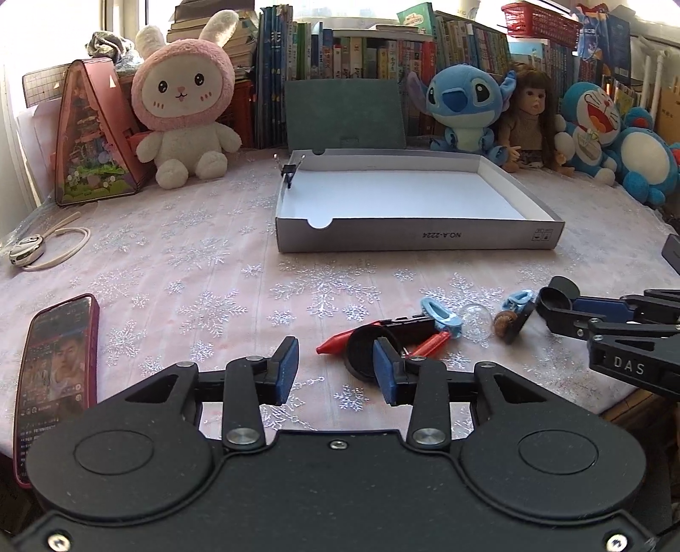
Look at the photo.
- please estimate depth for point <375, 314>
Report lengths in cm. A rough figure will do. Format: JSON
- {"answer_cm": 23}
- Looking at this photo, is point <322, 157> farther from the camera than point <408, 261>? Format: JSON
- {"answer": true}
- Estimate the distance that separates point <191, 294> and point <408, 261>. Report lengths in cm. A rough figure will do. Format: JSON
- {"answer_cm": 19}
